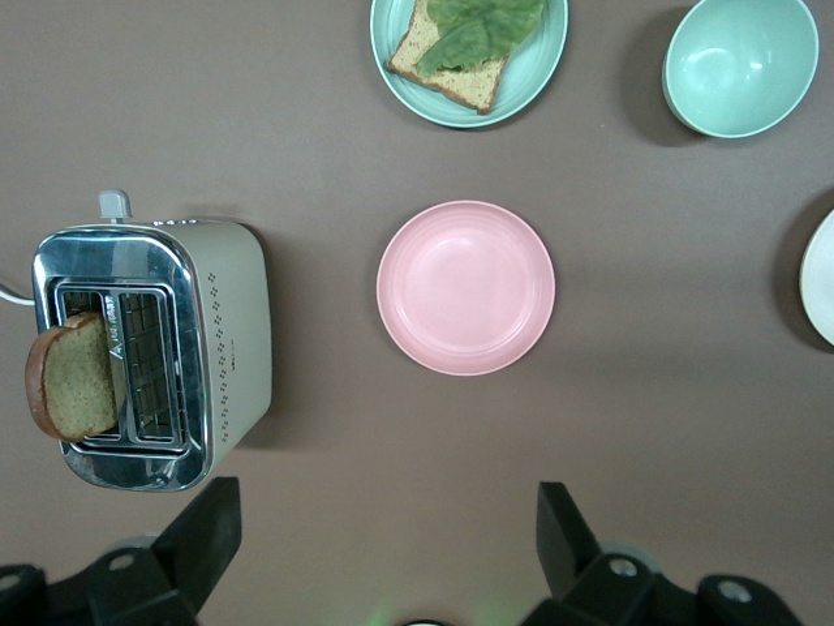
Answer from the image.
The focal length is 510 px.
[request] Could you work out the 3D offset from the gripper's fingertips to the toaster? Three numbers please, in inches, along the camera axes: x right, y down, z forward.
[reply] -7.8, -3.5, 10.3
